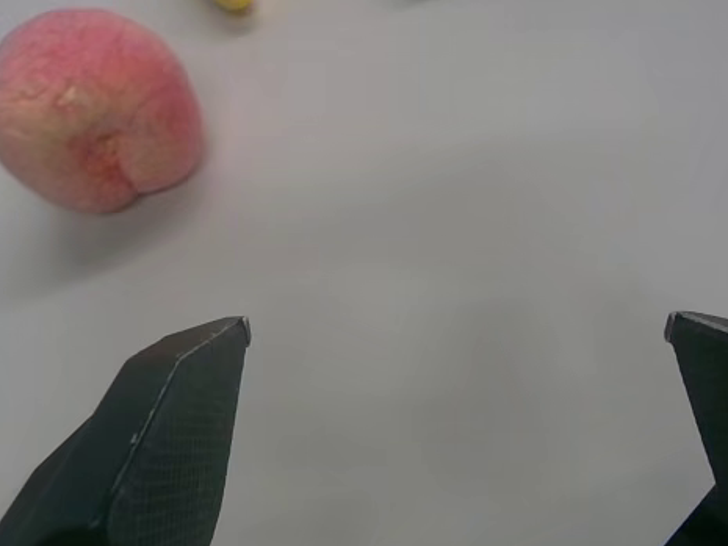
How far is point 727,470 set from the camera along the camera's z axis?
0.083 meters

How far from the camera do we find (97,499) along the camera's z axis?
0.058 meters

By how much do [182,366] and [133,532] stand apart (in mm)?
20

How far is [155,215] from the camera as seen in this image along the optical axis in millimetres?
198

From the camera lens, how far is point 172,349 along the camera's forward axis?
7.8 cm

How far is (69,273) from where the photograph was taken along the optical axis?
0.196 meters

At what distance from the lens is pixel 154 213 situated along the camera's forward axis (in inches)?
7.84

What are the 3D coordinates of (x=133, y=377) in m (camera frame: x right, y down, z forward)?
(-0.027, 0.012, 0.072)

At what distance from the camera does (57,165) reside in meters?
0.179

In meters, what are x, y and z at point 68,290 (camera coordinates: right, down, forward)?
(-0.091, 0.005, 0.193)

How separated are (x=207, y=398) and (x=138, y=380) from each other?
0.042 ft

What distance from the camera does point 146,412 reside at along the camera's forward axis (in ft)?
0.218

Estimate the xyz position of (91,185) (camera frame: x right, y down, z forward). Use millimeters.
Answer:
(-82, -26, 188)

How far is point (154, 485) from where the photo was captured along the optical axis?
0.065 m
